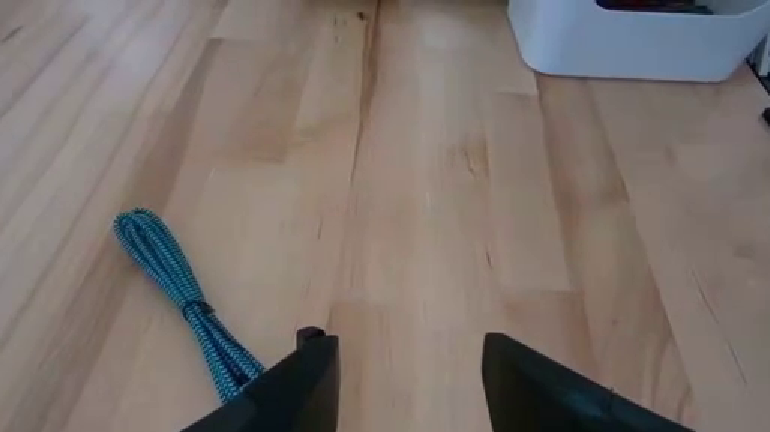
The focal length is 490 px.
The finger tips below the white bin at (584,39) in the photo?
yes

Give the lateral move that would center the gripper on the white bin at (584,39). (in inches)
right by 5.9

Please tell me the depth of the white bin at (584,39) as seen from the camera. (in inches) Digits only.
14.7

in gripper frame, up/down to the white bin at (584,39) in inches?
up by 3.9

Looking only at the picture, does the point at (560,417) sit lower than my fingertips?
yes

